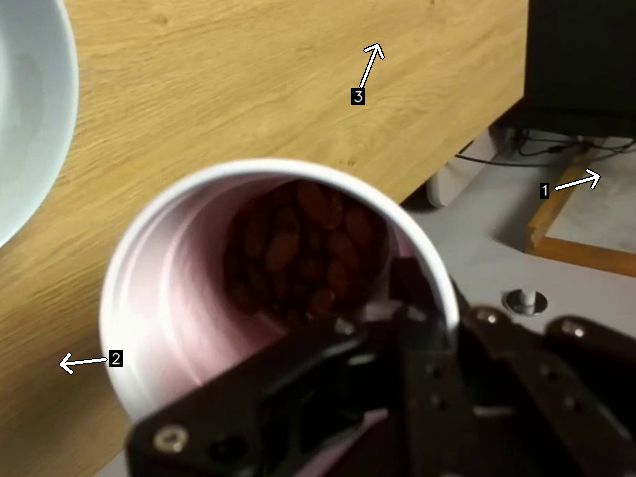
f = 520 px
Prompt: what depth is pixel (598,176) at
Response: 1.332 metres

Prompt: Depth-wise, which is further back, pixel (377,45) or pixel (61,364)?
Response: Pixel (377,45)

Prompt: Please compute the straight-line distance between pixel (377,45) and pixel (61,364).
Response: 0.405 metres

